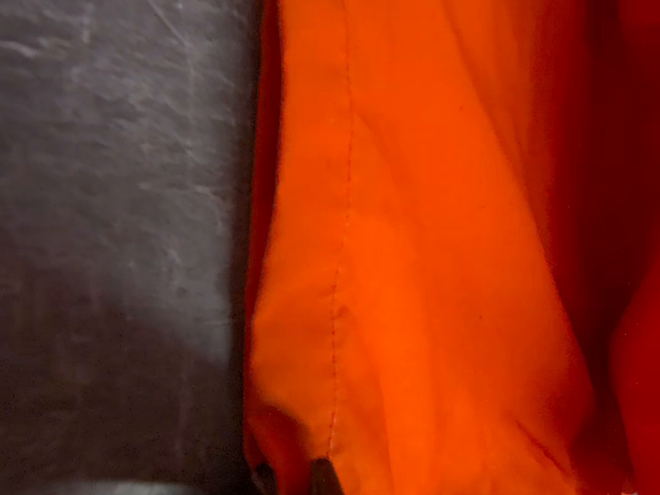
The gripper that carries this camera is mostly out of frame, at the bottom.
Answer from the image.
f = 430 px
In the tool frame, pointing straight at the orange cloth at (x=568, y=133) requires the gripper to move up.
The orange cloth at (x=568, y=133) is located 6.7 inches from the end effector's fingertips.
